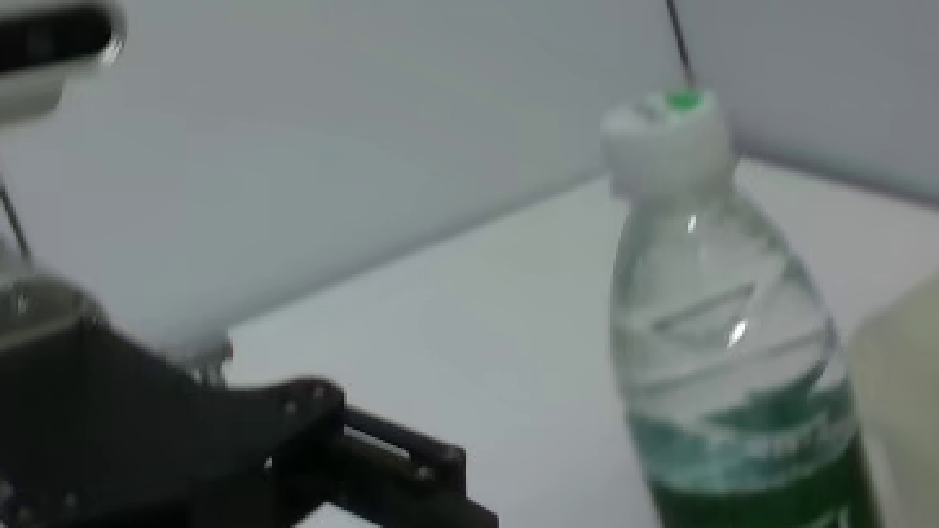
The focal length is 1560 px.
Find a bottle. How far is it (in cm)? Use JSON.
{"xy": [733, 384], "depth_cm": 39.4}
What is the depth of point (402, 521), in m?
0.378
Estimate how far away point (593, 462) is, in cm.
60.8
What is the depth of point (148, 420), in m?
0.378
